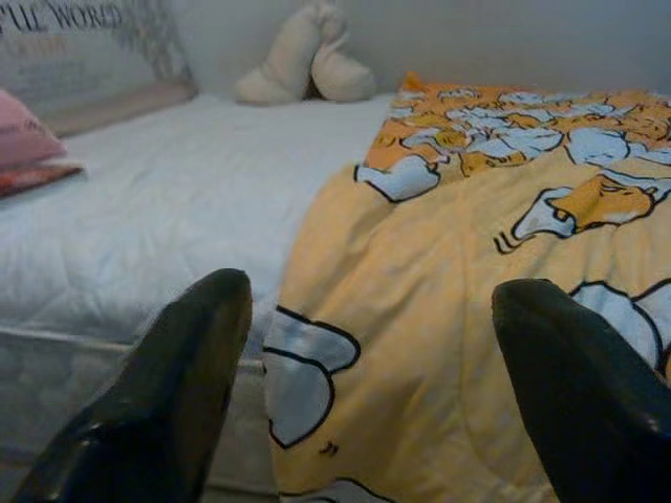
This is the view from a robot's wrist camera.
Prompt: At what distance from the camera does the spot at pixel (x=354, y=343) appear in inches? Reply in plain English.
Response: Estimated at 14.0 inches.

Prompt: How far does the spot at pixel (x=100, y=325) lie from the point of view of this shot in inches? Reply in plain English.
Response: Depth: 17.5 inches.

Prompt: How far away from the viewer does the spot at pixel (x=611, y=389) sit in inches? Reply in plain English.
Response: Roughly 2.4 inches.

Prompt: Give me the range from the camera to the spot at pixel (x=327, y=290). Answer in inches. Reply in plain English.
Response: It's about 15.1 inches away.

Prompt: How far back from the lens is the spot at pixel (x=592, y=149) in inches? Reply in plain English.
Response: That's 25.0 inches.

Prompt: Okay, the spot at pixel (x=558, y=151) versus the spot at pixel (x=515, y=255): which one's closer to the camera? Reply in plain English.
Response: That's the spot at pixel (x=515, y=255).

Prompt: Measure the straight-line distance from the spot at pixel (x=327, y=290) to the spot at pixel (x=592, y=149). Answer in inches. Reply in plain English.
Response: 19.8 inches or so.

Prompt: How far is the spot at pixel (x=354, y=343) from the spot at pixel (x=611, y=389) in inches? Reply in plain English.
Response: About 11.9 inches.

